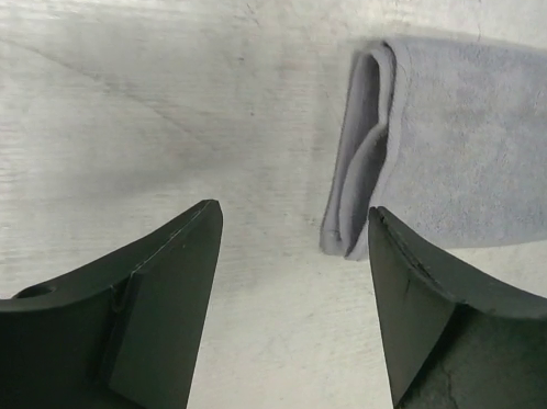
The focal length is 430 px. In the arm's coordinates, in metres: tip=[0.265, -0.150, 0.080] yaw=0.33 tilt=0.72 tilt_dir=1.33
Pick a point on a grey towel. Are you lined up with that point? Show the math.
Grey towel: pixel (489, 145)
Going straight down, the gripper lands at: (236, 159)
Gap right in the image: about 0.148 m
Gap up in the image: about -0.003 m
Image right, in the arm's axes = (cos(yaw), sin(yaw)) = (cos(0.33), sin(0.33)) = (0.946, 0.324)
Image up, in the arm's axes = (-sin(yaw), cos(yaw)) = (-0.324, 0.946)
Move = gap right * image right + gap up * image up = 0.148 * (0.946, 0.324) + (-0.003) * (-0.324, 0.946) = (0.141, 0.045) m
New position = tip + move = (0.265, -0.150) + (0.141, 0.045) = (0.406, -0.105) m
Distance to move = sqrt(0.141^2 + 0.045^2) = 0.148 m
Lined up (within 0.02 m)? 0.148 >= 0.02, so no
